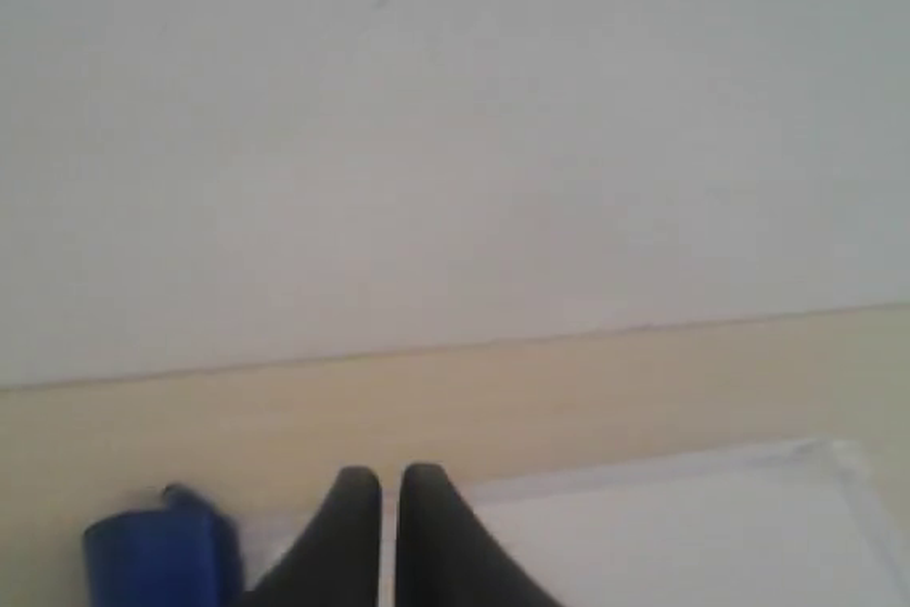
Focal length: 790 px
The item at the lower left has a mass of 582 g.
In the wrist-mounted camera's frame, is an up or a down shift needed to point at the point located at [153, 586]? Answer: down
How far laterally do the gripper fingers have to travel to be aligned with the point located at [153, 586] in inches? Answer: left: 4.9 inches
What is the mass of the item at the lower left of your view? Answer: 582 g
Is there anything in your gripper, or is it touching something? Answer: It doesn't appear to be holding anything, as there is an empty gap between the finger tips.
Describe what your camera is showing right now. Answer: A blurry view past two dark gripper fingers shows a light wooden surface with a dark blue object and a white flat object on it, and a plain pale grey area behind.
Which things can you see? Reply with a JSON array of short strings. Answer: ["light wooden surface", "plain pale grey surface", "dark blue object", "white flat object with a raised-looking edge", "two black gripper fingers"]
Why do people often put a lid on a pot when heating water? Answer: A lid keeps heat in, so the water boils sooner.
